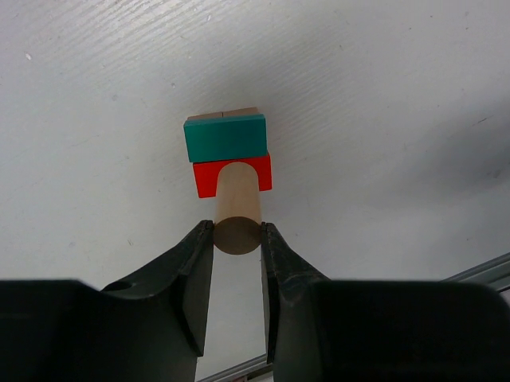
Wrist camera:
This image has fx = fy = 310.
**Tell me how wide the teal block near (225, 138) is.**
~2.6 centimeters

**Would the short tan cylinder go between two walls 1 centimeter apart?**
no

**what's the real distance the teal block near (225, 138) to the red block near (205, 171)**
~2.6 centimeters

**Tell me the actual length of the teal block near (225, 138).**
~4.9 centimeters

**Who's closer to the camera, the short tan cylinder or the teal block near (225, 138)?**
the short tan cylinder

